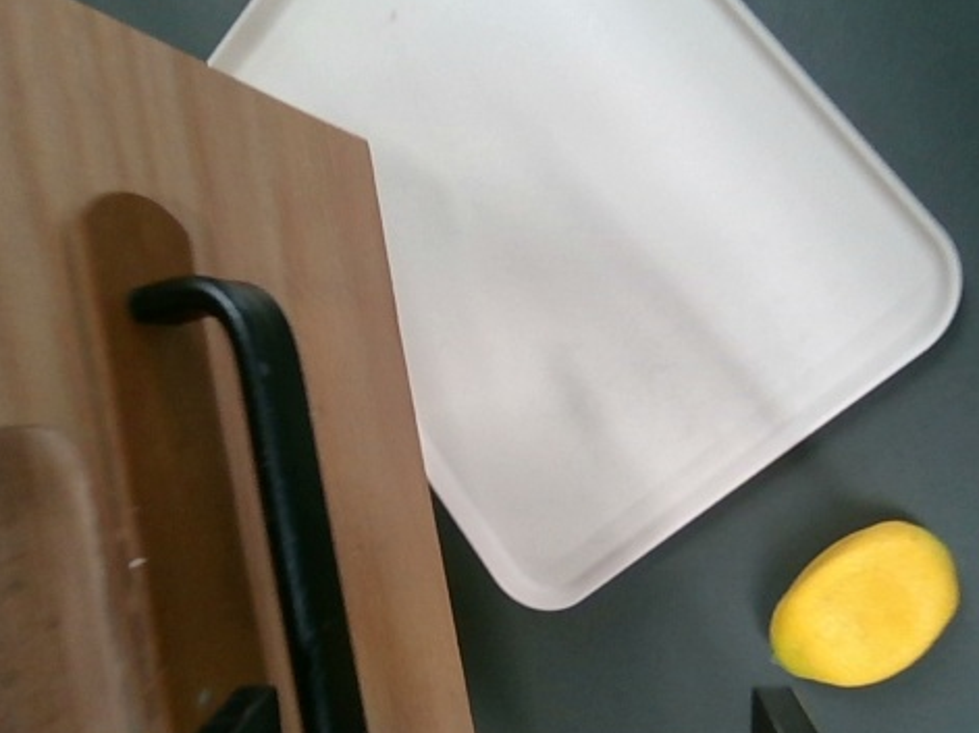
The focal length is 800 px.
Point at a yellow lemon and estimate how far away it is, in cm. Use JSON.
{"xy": [865, 603], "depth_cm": 32.6}
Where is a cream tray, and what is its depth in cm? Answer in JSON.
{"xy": [614, 239], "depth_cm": 39.4}
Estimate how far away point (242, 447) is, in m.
0.186
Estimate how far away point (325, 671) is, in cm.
15.4
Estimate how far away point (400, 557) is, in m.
0.238
